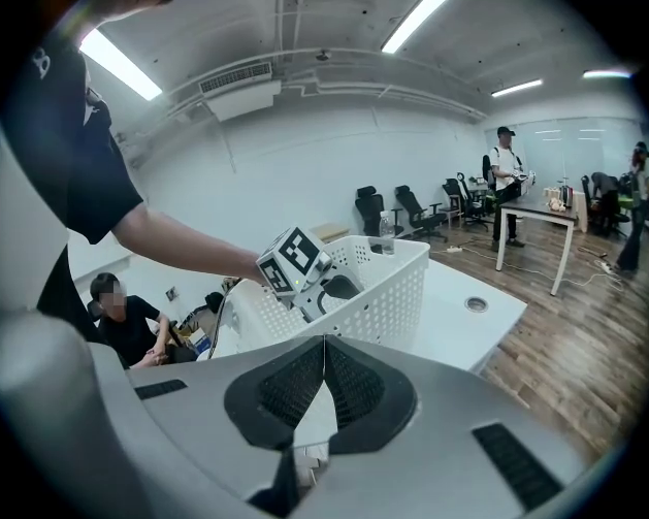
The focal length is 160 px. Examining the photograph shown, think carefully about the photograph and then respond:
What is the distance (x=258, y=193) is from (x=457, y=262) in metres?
3.069

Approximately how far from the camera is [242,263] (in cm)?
25.2

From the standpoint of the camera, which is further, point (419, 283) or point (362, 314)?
point (419, 283)

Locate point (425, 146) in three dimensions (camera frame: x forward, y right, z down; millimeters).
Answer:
(2607, 2195, -2469)

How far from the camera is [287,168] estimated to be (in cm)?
223.9

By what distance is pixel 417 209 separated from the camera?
2.600m

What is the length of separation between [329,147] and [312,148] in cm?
29.8

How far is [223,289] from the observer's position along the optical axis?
95.65 inches

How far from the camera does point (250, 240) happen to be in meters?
2.401

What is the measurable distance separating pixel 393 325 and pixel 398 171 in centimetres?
328.8

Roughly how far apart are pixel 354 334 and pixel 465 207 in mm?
3825

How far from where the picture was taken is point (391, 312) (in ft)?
0.748

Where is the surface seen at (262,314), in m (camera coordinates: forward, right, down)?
(0.374, -0.159, 0.141)

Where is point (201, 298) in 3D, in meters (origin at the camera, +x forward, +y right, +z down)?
(2.415, -2.270, 0.725)

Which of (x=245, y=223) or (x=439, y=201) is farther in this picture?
(x=439, y=201)

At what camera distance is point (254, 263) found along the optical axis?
0.260 m

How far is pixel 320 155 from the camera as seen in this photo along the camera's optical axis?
2290mm

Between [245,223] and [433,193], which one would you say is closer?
[245,223]

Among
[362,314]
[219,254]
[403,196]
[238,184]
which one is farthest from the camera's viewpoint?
[403,196]

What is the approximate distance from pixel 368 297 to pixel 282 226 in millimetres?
2462

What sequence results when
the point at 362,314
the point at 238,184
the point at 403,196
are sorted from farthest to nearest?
the point at 403,196, the point at 238,184, the point at 362,314

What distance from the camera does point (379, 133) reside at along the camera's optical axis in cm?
237.7

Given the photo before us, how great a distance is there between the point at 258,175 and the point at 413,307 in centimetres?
264.8
